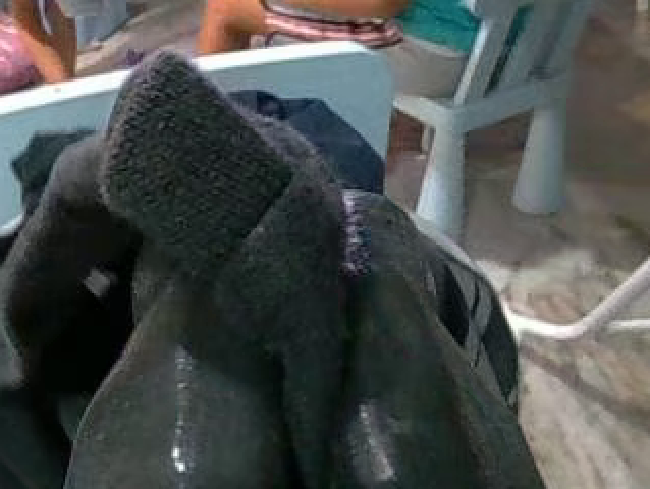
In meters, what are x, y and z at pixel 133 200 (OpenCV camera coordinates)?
(-0.015, -0.003, 0.063)

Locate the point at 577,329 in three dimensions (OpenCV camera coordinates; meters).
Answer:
(0.316, 0.105, 1.102)

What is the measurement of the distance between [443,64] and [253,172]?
1.220 meters

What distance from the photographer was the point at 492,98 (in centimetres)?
131.5

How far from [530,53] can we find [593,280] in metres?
0.388

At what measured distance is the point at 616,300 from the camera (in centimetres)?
100.2

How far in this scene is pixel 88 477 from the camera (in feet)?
0.205

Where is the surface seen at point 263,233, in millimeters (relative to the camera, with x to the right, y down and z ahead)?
(-5, -1, 66)

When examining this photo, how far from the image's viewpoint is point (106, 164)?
2.52 inches

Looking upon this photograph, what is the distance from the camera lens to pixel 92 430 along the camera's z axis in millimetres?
67

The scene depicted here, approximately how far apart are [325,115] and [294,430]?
1.672 ft

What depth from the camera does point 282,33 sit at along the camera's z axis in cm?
130.7

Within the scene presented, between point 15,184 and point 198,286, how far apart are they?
0.539 meters

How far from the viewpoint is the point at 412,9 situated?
1220mm

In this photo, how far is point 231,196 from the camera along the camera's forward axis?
0.065 meters

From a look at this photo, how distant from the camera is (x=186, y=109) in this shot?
0.209ft
